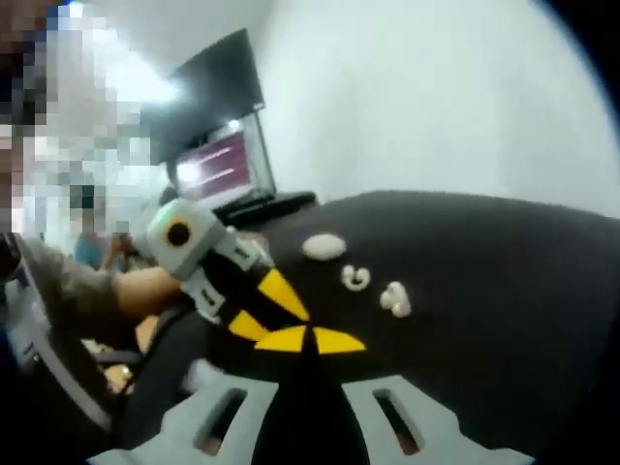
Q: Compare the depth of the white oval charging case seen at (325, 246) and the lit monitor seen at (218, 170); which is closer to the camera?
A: the white oval charging case
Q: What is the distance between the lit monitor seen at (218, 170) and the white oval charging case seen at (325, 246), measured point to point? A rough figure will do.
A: 62cm
